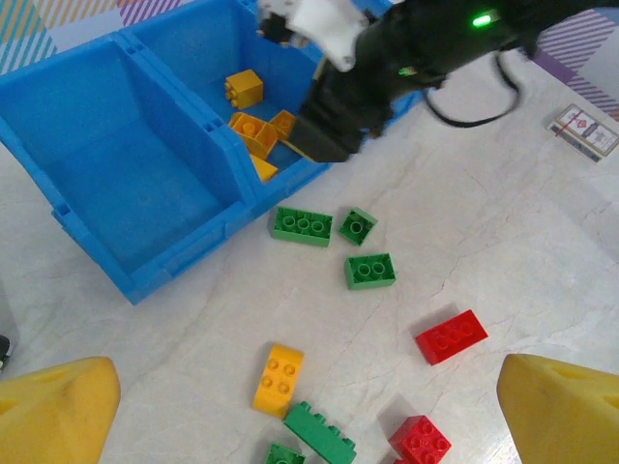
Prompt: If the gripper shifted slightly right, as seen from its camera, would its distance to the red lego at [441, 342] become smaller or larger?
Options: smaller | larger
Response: smaller

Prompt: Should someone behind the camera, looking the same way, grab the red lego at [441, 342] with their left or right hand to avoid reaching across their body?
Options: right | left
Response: right

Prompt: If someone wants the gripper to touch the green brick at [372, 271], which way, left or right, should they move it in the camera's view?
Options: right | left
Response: right

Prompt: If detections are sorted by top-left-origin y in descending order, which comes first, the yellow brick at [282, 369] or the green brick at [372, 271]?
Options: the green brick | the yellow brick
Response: the yellow brick

